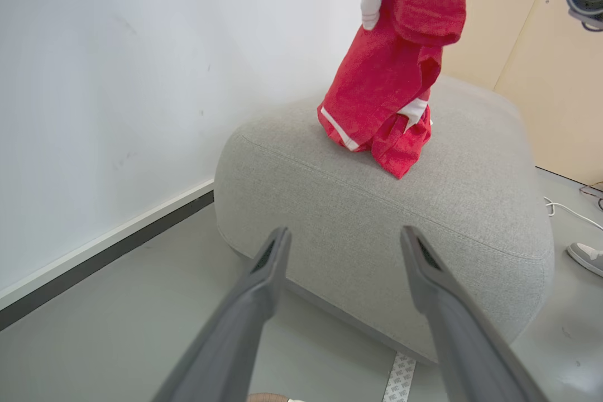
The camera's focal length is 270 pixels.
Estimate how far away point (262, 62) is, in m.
0.701
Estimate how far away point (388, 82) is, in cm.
32.0
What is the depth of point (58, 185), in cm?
41.8
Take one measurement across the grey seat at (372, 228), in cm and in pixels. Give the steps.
True size ~ 52.8 cm
Opposite edges: (234, 250), (543, 202)
Apparent size = sqrt((543 - 234)**2 + (250 - 202)**2) = 313 px
